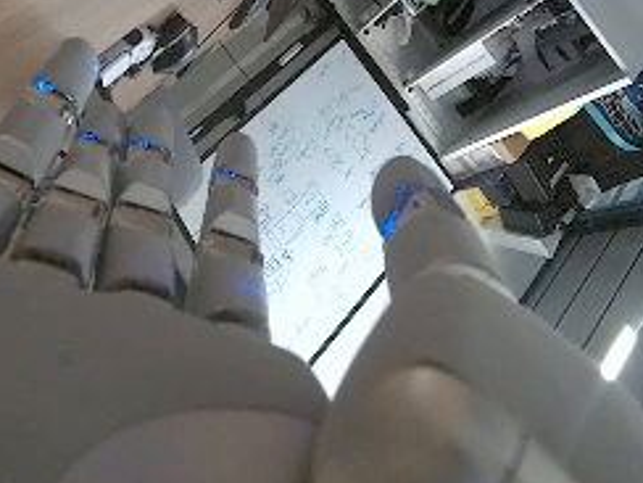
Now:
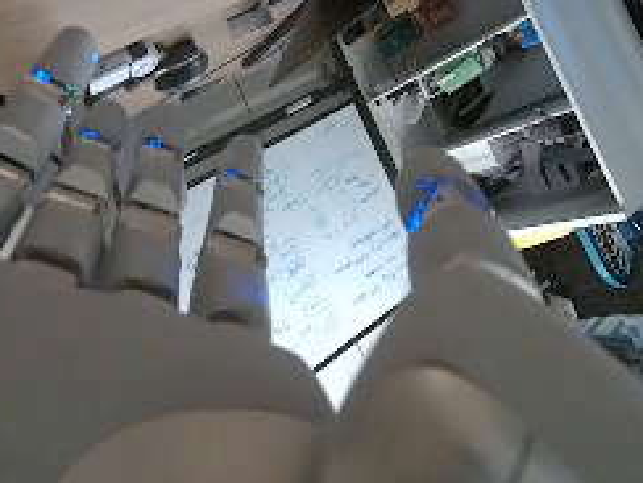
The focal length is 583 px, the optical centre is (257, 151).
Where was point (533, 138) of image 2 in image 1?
[526, 27]
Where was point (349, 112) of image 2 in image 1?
[340, 48]
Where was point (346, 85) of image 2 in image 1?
[332, 23]
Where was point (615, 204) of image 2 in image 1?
[618, 71]
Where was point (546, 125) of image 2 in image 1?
[536, 11]
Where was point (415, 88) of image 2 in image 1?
[399, 8]
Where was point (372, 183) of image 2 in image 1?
[377, 111]
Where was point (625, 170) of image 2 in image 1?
[622, 35]
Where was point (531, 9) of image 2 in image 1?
out of view
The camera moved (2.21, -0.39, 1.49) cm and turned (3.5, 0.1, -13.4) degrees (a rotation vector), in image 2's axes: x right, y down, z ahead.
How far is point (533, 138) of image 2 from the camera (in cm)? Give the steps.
In image 1: (526, 27)
Lens distortion: small, but non-square pixels can throw off triangulation
Depth: about 194.0 cm
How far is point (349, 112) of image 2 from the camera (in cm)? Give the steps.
In image 1: (340, 48)
Lens distortion: small, but non-square pixels can throw off triangulation
Depth: about 216.9 cm
